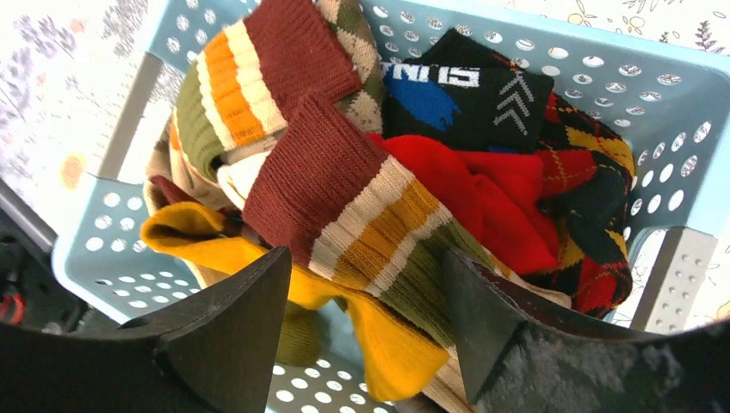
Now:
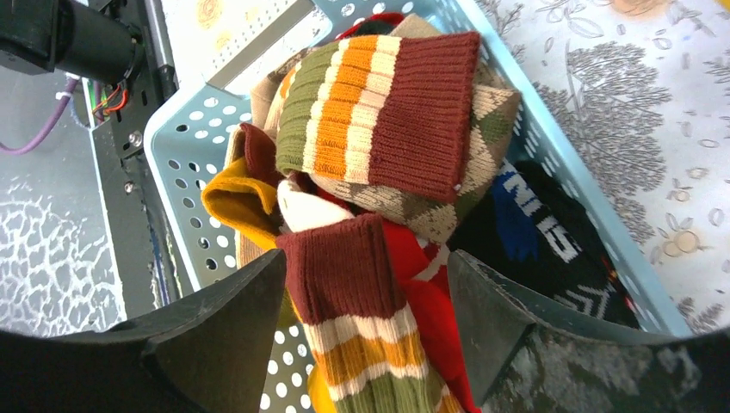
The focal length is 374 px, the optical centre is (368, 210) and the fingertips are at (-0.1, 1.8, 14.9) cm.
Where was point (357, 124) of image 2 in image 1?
[247, 83]
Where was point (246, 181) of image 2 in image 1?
[181, 204]
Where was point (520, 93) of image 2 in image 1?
out of view
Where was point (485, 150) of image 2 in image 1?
[356, 39]
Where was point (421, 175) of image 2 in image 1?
[322, 82]
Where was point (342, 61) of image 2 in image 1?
[207, 64]
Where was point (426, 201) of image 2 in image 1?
[342, 101]
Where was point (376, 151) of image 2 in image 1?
[276, 91]
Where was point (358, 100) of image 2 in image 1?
[236, 71]
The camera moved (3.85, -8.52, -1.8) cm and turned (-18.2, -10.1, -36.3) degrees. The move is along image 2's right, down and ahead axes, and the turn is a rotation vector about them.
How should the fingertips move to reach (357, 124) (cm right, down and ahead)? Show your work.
Match in image 1: (247, 83)
Lens distortion: small
Without the rotation = (247, 83) rotated by (18.2, 10.1, 36.3) degrees = (452, -97)
Shift in y = -97 - 124 = -221 px
Pixels from centre = -97 - 210 = -307 px
Depth = (focal length · move down - pixels from centre · move ahead) / shift = (374 · (-8.52) - (-307) · (-1.8)) / (-221) = (-3186.48 - 552.6) / (-221) = -3739.08 / (-221) = 16.9 cm
Right of the camera = (x - centre x) · depth / focal length = (357 - 368) · 16.9 / 374 = -0.5 cm
Down from the camera = (y - centre y) · depth / focal length = (124 - 210) · 16.9 / 374 = -3.9 cm
From the fingertips = (right, down, depth) - fingertips = (-0.5, -3.9, 16.9) - (-0.1, 1.8, 14.9) = (-0.4, -5.7, 2.0) cm
Would the fingertips close on that exact spot? no
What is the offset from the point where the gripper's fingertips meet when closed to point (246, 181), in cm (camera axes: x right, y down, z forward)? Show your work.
Match in image 1: (181, 204)
Lens distortion: small
Without the rotation = (181, 204) rotated by (18.2, 10.1, 36.3) degrees = (317, -4)
Shift in y = -4 - 181 = -185 px
Pixels from centre = -4 - 210 = -214 px
Depth = (focal length · move down - pixels from centre · move ahead) / shift = (374 · (-8.52) - (-214) · (-1.8)) / (-185) = (-3186.48 - 385.2) / (-185) = -3571.68 / (-185) = 19.3 cm
Right of the camera = (x - centre x) · depth / focal length = (246 - 368) · 19.3 / 374 = -6.3 cm
Down from the camera = (y - centre y) · depth / focal length = (181 - 210) · 19.3 / 374 = -1.5 cm
From the fingertips = (right, down, depth) - fingertips = (-6.3, -1.5, 19.3) - (-0.1, 1.8, 14.9) = (-6.2, -3.3, 4.4) cm
Would the fingertips close on that exact spot? no
